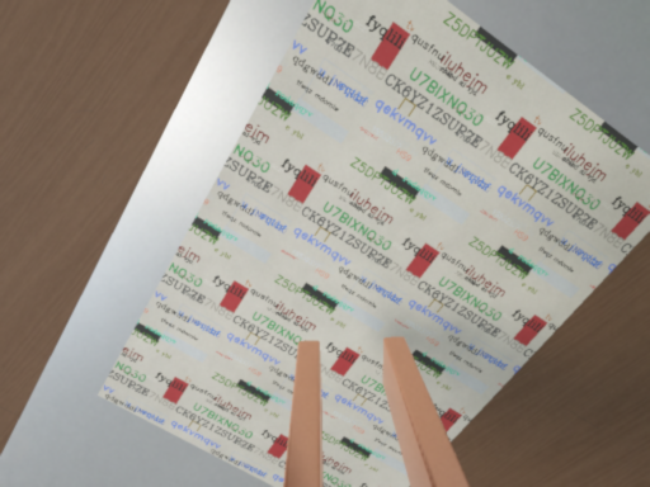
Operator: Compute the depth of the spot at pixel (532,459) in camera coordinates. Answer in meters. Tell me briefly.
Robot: Depth: 0.235 metres.
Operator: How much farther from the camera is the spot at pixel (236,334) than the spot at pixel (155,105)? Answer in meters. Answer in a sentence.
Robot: Depth difference is 0.034 metres.
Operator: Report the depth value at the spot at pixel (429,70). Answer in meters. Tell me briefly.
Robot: Somewhere near 0.173 metres.
